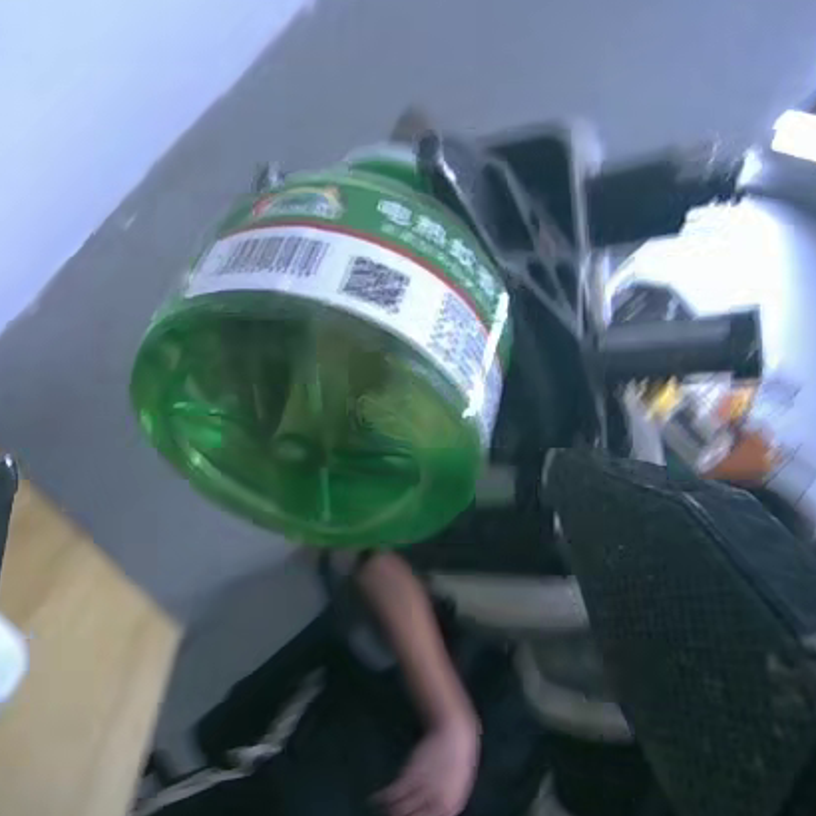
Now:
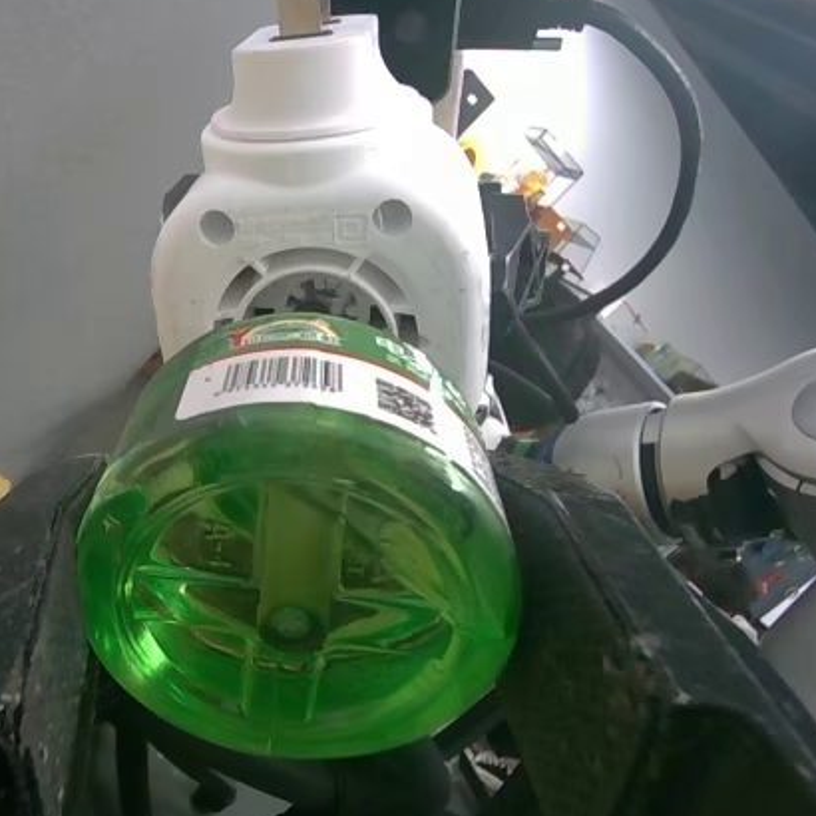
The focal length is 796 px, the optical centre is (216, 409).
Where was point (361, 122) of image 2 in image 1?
moved
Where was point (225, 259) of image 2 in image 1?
moved
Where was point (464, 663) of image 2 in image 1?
on the gripper
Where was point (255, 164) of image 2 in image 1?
moved
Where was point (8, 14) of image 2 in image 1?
[241, 196]
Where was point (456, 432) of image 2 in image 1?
on the gripper
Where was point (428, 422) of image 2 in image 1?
on the gripper
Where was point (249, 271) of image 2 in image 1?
moved
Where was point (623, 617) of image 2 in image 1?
on the gripper
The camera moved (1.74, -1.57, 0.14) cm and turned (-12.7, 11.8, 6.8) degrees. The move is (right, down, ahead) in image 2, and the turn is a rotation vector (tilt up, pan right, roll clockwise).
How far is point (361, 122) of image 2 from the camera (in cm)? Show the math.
Match in image 1: it moved, so can't triangulate
Estimated depth ~ 12.2 cm
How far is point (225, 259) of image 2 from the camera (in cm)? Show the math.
Match in image 1: it moved, so can't triangulate
Estimated depth ~ 12.2 cm
